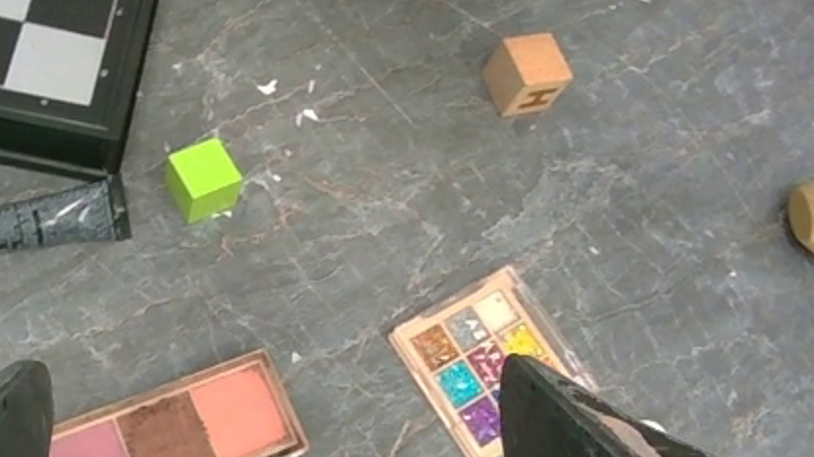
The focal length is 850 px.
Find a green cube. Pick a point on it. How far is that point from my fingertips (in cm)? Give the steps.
Where the fingertips would meet: pixel (272, 379), depth ≈ 14.9 cm
Green cube: pixel (204, 177), depth ≈ 37.0 cm
Ahead = object depth − fingertip depth = 37.0 − 14.9 = 22.1 cm
Right of the fingertips ≈ -3.2 cm
Down from the fingertips ≈ -6.0 cm
Straight-line distance = √(ahead² + right² + down²) = √(22.1² + (-3.2)² + (-6.0)²) = 23.1 cm
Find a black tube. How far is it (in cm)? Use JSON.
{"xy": [77, 216], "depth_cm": 36.0}
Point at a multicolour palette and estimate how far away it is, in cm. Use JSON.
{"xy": [487, 324], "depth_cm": 39.2}
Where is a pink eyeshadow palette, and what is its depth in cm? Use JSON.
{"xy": [163, 446], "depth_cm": 33.4}
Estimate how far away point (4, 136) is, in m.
0.36
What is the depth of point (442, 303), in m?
0.39
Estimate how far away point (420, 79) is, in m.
0.45
